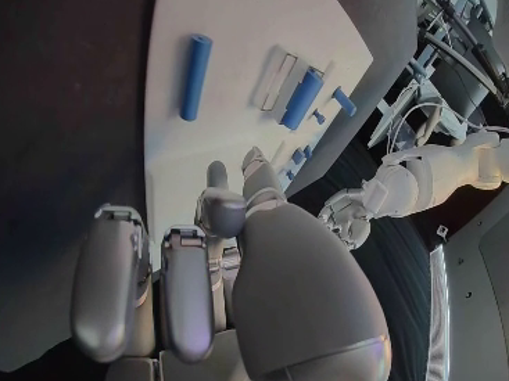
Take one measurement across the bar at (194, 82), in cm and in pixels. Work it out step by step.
Physical size ~ 5.1 cm
Edge pixels: (189, 121), (202, 35)
Size in the image = sqrt((202 - 189)**2 + (121 - 35)**2) = 87 px
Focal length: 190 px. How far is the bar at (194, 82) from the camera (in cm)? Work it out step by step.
Distance from the camera = focal length * physical size / size in the image = 190 * 5.1 / 87 = 11.1 cm
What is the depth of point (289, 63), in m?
0.153
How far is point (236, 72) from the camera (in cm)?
14.1
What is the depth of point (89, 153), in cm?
10.1
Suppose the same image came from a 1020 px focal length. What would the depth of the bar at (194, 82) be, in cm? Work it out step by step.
Distance from the camera = focal length * physical size / size in the image = 1020 * 5.1 / 87 = 59.8 cm
